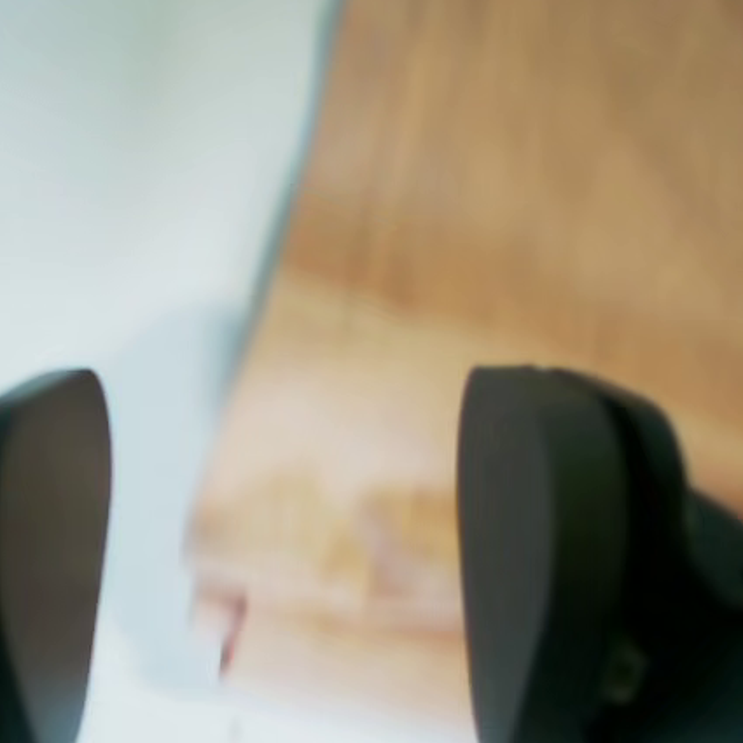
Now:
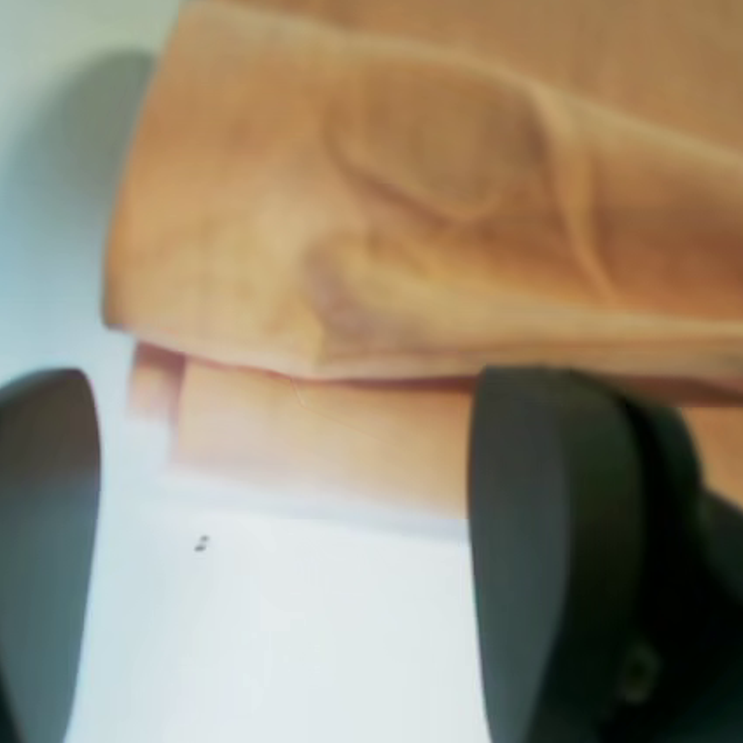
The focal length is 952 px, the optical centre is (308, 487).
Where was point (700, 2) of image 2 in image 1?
[706, 296]
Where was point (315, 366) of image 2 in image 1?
[364, 601]
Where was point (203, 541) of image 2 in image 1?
out of view
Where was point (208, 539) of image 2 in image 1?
out of view
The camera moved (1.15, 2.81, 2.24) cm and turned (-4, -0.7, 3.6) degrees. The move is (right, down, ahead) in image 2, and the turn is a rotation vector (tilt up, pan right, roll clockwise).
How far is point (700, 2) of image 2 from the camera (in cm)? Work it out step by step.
In image 1: (706, 296)
Lens distortion: small
Corrected for the turn = (706, 296) rotated by (4, 0.7, -3.6) degrees = (712, 199)
Disparity in y = 199 - 2 = 197 px
Pixels from centre = 199 - 487 = -288 px
Depth = (focal length * move down - pixels from centre * move ahead) / disparity = (952 * 2.81 - (-288) * 2.24) / 197 = (2675.12 - (-645.12)) / 197 = 3320.24 / 197 = 16.9 cm
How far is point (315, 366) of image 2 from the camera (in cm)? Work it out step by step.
In image 1: (364, 601)
Lens distortion: small
Corrected for the turn = (364, 601) rotated by (4, 0.7, -3.6) degrees = (380, 530)
Disparity in y = 530 - 366 = 164 px
Pixels from centre = 530 - 487 = 43 px
Depth = (focal length * move down - pixels from centre * move ahead) / disparity = (952 * 2.81 - 43 * 2.24) / 164 = (2675.12 - 96.32) / 164 = 2578.8 / 164 = 15.7 cm
